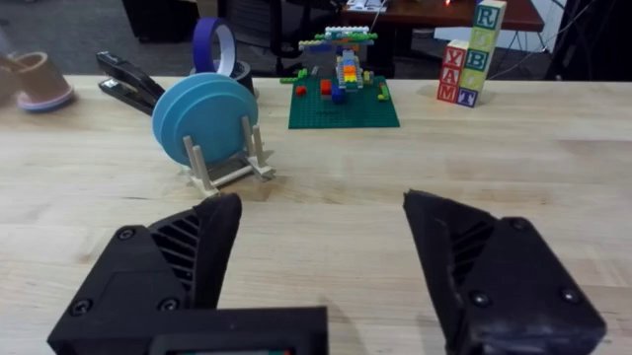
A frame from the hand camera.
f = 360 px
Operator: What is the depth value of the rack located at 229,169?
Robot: about 0.449 m
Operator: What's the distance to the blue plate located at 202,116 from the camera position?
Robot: about 0.379 m
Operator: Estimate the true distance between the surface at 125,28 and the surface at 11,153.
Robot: about 3.518 m
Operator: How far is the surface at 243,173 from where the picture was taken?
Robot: about 0.431 m
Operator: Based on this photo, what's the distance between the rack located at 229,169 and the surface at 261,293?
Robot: about 0.182 m
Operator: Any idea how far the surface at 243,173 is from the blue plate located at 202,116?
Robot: about 0.085 m
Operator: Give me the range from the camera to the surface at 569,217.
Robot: about 0.382 m
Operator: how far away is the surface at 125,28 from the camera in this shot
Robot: about 3.408 m
